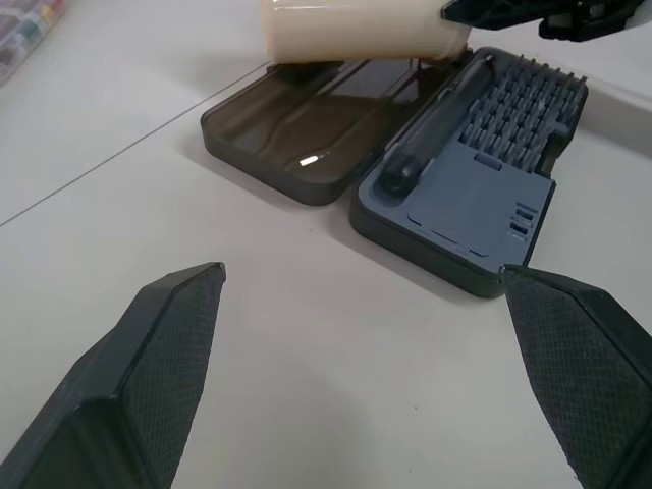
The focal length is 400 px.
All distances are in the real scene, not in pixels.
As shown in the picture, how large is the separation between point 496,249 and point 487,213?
0.81 inches

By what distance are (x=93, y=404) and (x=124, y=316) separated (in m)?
0.018

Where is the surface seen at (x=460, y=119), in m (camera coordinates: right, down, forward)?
(0.075, -0.070, 0.222)

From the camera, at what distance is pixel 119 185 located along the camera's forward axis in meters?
0.196

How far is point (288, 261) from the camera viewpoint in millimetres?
177

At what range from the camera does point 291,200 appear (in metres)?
0.201

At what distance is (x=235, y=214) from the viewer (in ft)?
0.629

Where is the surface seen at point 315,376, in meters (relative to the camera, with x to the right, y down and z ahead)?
(-0.004, 0.047, 0.143)

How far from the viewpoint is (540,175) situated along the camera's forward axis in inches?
8.07

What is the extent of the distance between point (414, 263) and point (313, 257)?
46 millimetres

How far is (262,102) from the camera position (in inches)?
9.29

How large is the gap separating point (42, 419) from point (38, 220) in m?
0.158

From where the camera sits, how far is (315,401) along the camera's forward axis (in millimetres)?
137

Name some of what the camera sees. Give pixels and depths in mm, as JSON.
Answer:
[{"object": "tray", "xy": [480, 194], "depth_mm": 191}]

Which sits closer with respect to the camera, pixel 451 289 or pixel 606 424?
pixel 606 424

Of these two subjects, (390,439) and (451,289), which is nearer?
(390,439)

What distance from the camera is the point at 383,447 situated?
0.130 m

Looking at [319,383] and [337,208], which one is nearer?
[319,383]
